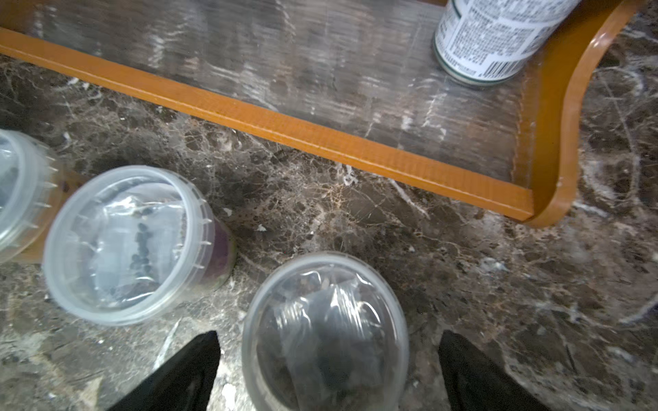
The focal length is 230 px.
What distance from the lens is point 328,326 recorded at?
0.321 feet

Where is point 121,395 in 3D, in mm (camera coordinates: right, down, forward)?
(-128, 108, 143)

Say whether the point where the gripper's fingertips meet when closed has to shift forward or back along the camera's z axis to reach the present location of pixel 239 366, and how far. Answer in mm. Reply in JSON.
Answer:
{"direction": "forward", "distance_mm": 52}

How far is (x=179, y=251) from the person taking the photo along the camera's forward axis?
0.106 metres

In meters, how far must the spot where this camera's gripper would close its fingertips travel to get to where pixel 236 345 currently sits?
0.087

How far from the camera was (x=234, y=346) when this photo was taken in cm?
15.0

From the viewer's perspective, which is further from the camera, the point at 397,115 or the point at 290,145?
the point at 397,115

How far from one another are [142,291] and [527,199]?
0.221 meters

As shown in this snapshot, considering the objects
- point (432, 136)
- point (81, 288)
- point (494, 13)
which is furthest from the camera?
point (432, 136)

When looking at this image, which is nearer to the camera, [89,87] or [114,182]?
[114,182]

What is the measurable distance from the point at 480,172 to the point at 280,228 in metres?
0.160

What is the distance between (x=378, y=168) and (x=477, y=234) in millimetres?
87

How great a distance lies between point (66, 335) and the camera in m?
0.153

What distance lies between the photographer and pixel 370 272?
0.325 ft

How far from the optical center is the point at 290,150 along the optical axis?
187 millimetres

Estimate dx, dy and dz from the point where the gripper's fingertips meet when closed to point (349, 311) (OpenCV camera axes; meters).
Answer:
(0.009, -0.011, 0.003)

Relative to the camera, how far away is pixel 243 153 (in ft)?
0.613

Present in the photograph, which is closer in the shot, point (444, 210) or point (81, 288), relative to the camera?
point (81, 288)

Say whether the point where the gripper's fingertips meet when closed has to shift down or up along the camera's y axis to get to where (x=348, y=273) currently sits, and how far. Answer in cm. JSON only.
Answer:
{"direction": "up", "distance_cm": 2.5}

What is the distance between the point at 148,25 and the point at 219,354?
288mm

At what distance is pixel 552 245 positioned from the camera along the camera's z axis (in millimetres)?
165

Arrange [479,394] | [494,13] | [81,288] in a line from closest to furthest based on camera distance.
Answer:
[479,394] → [81,288] → [494,13]

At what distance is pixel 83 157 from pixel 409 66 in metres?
0.285

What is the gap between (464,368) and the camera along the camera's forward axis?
3.03 inches

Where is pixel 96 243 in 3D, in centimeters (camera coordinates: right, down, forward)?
(-10.8, 1.4, 10.8)

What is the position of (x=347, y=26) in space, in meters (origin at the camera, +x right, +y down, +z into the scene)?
(0.021, -0.164, 0.220)

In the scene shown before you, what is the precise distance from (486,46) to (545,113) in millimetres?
62
